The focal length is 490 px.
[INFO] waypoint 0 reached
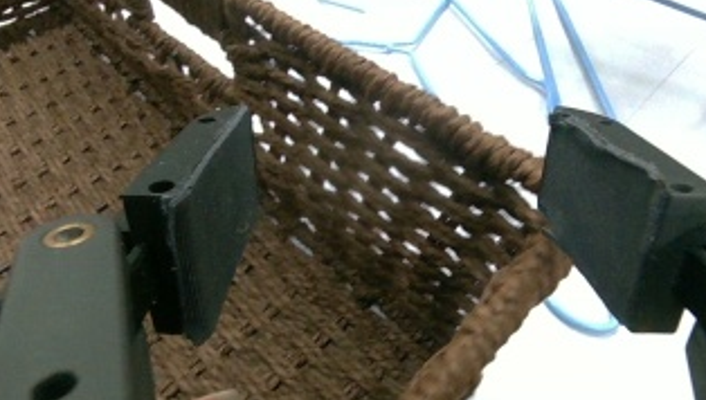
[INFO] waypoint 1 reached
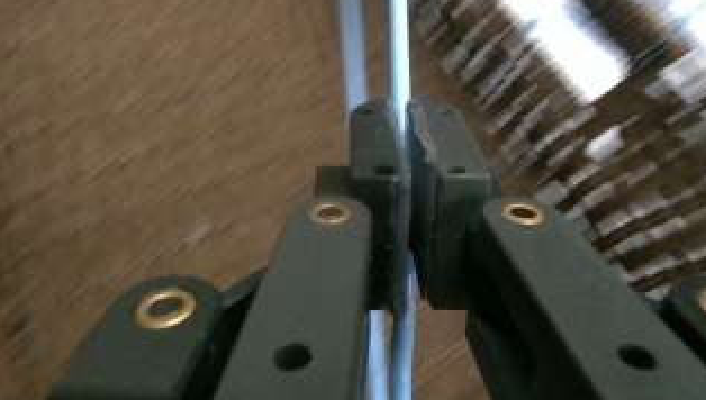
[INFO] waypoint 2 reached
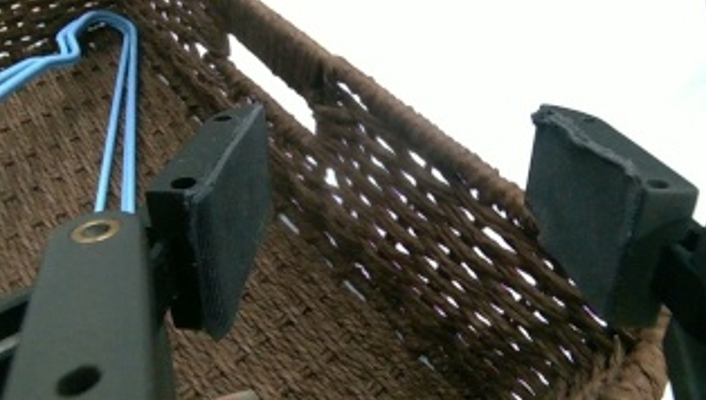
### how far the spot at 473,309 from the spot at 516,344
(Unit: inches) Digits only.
0.8

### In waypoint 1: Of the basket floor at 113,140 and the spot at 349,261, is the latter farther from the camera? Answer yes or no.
no

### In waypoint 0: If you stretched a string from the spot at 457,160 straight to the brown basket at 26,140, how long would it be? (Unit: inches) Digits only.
10.2

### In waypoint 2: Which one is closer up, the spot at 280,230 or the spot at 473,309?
spot at 473,309

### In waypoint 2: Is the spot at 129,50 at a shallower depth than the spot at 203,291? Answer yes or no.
no

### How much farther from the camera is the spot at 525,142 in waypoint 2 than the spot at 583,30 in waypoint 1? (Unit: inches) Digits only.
4.8

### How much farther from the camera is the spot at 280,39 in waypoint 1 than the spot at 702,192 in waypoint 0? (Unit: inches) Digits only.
8.0

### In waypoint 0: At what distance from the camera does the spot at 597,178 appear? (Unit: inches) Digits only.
3.5

